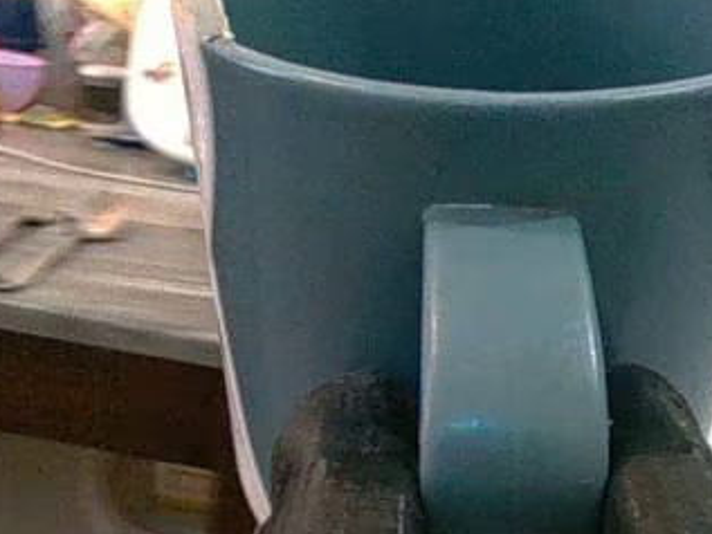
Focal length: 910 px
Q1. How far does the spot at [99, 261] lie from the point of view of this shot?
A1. ~0.594 m

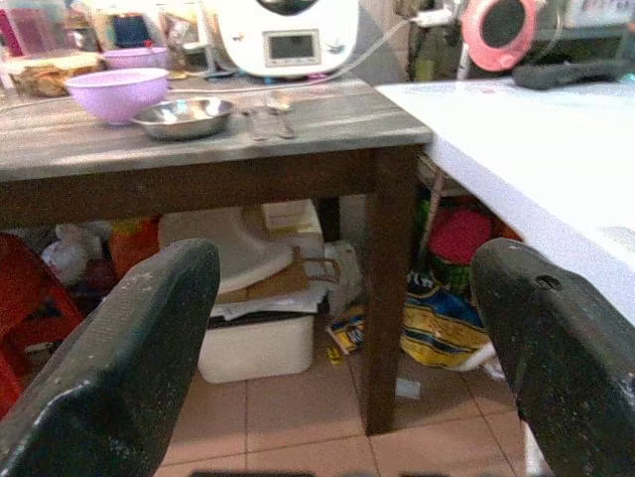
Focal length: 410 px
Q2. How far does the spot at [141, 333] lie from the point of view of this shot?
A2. ~0.062 m

